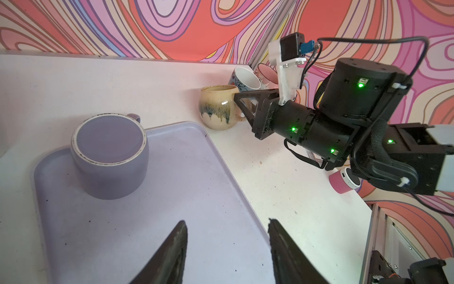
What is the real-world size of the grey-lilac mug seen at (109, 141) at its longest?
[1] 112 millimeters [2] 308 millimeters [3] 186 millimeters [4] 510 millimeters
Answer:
1
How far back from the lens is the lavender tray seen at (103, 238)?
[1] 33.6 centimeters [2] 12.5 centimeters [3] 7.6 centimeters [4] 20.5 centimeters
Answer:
4
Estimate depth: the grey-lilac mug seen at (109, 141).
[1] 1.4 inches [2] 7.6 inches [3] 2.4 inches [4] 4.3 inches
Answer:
2
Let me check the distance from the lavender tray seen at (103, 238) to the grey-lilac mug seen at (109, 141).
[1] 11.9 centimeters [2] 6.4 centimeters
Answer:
1
